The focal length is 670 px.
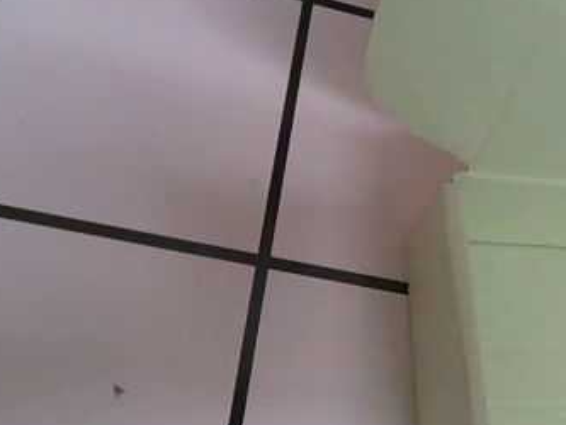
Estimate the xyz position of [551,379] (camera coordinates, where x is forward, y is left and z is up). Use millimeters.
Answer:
(201, -85, -53)

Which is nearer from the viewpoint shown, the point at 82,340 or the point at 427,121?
the point at 427,121

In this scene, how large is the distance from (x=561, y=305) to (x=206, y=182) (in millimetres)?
121

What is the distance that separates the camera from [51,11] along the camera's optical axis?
0.740ft

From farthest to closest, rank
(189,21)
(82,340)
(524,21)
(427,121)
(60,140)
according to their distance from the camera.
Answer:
1. (189,21)
2. (60,140)
3. (82,340)
4. (427,121)
5. (524,21)

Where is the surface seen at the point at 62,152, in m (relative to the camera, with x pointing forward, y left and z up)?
(0.207, 0.065, 0.017)

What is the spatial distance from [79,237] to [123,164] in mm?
26

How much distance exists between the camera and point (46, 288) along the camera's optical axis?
191mm

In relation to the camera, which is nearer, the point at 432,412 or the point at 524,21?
the point at 524,21

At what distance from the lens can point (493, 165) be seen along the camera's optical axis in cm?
18.0

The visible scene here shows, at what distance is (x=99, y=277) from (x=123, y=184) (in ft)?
0.10

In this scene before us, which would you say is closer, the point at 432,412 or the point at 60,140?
the point at 432,412

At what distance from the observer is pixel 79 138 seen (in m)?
0.21

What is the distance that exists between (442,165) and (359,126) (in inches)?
1.22

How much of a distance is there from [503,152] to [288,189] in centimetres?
6.9

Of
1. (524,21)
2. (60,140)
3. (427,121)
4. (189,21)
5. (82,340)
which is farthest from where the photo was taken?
(189,21)

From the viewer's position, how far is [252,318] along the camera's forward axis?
0.20m

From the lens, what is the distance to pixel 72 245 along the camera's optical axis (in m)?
0.20

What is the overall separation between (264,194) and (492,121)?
0.08 meters

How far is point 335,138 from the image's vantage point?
0.732 ft

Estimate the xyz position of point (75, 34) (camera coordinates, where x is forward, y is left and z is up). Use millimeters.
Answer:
(223, 65, 55)

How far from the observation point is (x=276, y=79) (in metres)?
0.23

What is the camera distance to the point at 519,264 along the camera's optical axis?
0.706 feet
